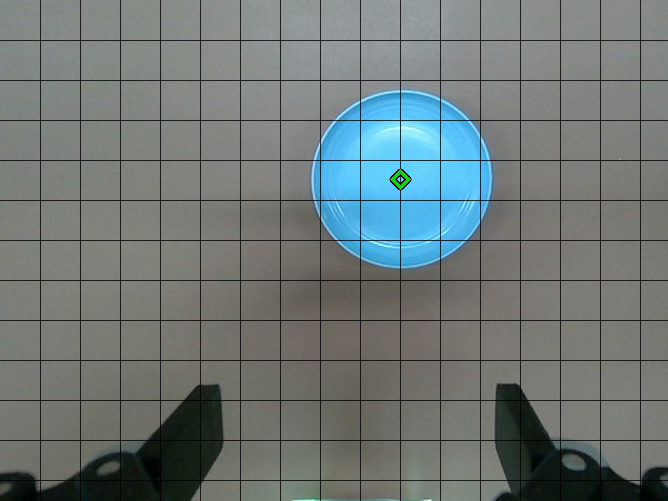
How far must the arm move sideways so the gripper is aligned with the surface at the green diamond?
In the left-right direction, the surface at the green diamond is displaced from the claw by 0.9 in to the right.
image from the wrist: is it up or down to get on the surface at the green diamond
To point right at the surface at the green diamond, the image-frame shift for the gripper is up.
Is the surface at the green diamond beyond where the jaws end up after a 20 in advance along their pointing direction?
no
